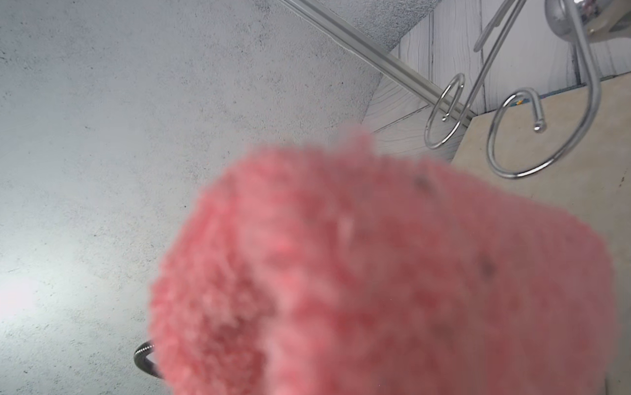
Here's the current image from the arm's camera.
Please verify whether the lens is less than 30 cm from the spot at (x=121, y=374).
No
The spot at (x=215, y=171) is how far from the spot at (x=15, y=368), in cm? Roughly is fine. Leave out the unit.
55
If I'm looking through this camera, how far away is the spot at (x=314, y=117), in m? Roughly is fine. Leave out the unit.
0.75
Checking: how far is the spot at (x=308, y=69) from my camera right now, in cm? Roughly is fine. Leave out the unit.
74
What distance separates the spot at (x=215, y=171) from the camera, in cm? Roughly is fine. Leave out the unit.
72
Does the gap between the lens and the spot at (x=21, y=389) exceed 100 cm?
No
